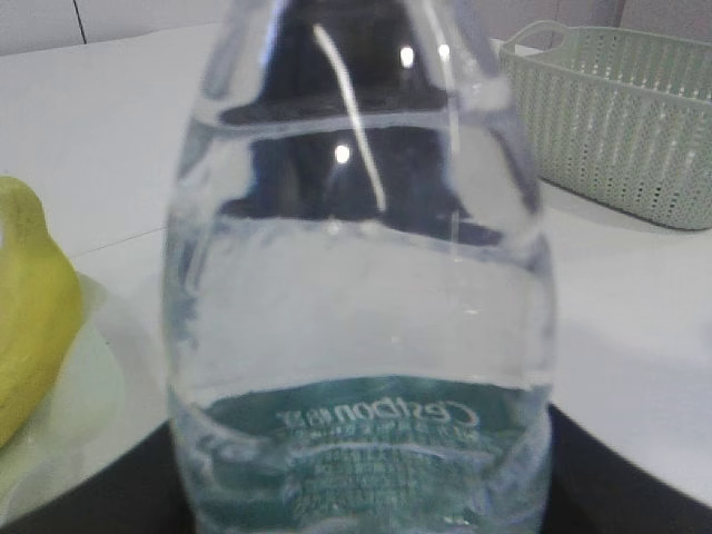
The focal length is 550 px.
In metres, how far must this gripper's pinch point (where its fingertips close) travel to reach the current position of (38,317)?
0.16

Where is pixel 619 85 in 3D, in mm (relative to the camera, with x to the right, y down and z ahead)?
(169, -105, 355)

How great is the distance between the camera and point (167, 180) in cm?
44.3

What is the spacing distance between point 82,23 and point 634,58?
73.7cm

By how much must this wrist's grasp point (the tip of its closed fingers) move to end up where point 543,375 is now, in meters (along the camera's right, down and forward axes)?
(0.088, 0.029, 0.145)

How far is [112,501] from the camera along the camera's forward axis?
0.07 m

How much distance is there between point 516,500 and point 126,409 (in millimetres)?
207

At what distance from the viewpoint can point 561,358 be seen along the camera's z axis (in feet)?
0.91

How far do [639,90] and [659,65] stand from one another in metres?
0.17

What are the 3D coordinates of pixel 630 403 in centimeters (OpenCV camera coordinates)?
(12.5, 7.0, 25.2)

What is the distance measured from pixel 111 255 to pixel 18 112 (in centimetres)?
32.5

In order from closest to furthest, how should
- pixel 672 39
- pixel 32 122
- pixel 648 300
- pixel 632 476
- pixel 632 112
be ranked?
pixel 632 476 → pixel 648 300 → pixel 632 112 → pixel 672 39 → pixel 32 122

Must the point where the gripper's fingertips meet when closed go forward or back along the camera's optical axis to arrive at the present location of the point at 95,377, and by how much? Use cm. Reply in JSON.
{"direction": "forward", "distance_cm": 7.9}

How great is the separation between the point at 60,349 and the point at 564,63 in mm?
470

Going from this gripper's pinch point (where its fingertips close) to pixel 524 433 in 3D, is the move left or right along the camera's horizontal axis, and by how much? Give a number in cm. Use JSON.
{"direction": "right", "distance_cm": 2.5}

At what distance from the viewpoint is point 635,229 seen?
0.38 meters

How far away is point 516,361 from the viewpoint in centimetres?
27.3

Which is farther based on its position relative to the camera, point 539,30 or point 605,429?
point 539,30

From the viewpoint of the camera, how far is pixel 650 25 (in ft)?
4.96

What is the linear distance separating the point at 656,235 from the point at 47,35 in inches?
32.26

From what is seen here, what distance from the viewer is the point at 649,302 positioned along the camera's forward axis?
1.034 feet

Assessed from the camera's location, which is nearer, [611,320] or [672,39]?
[611,320]

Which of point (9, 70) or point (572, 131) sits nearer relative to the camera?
point (572, 131)

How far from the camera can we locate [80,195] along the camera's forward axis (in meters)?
0.42

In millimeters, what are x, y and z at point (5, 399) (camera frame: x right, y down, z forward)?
(-135, 58, 211)

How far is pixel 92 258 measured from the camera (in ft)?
1.16

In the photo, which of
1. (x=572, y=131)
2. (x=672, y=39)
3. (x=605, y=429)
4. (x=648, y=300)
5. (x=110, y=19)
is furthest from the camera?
(x=110, y=19)
